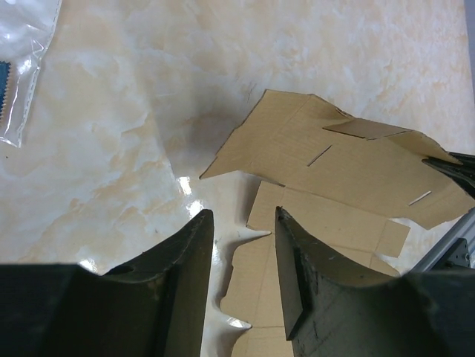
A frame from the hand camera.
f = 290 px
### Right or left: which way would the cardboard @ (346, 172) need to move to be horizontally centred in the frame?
left

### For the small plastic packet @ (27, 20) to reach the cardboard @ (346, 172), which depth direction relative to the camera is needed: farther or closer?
farther

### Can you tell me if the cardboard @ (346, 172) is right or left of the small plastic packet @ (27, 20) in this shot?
right

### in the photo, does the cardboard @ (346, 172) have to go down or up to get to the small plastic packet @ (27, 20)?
up

